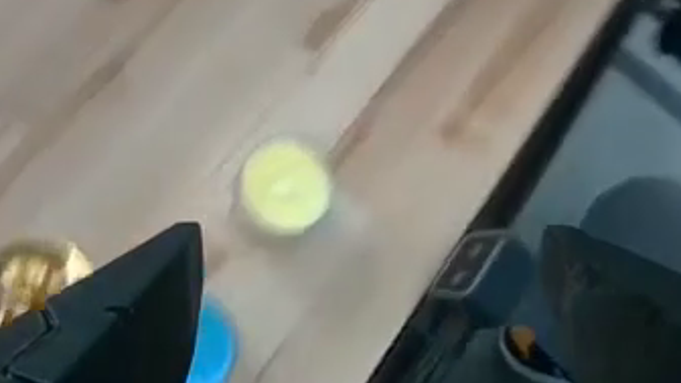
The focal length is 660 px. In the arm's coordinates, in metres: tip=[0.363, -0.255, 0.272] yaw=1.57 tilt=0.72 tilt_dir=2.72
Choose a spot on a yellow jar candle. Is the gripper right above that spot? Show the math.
Yellow jar candle: at (284, 189)
Where the gripper would land: (163, 318)
Error right in the picture ≈ 0.052 m
Error up in the picture ≈ 0.065 m
Picture right, in the arm's axes = (cos(yaw), sin(yaw)) = (cos(1.57), sin(1.57)) = (0.001, 1.000)
Picture up, in the arm's axes = (-sin(yaw), cos(yaw)) = (-1.000, 0.001)
Move = error right · picture right + error up · picture up = 0.052 · (0.001, 1.000) + 0.065 · (-1.000, 0.001) = (-0.065, 0.052) m
Goal = tip + move = (0.363, -0.255) + (-0.065, 0.052) = (0.298, -0.203) m
Length of the move = √((-0.065)² + 0.052²) = 0.083 m
Lined up (within 0.02 m)? 0.083 ≥ 0.02, so no
